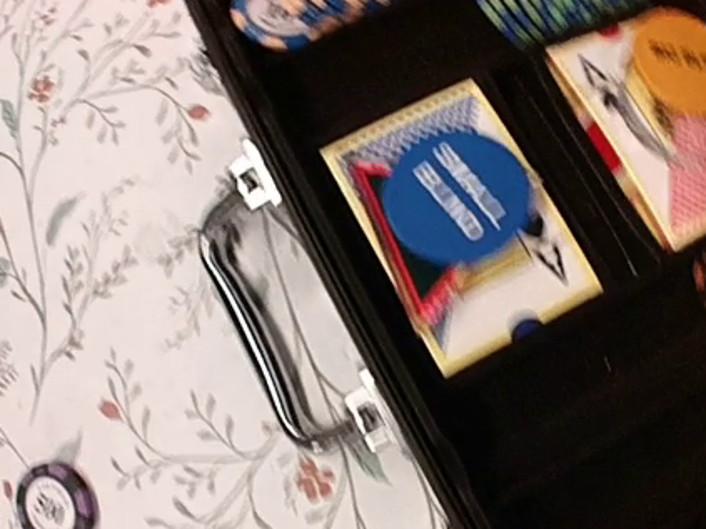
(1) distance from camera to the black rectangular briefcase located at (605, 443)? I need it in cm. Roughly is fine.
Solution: 19 cm
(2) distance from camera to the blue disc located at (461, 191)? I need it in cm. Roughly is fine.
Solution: 18 cm
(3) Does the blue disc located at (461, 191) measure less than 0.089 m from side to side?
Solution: yes
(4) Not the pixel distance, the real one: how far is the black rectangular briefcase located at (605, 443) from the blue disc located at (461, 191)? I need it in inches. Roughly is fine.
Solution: 4 in
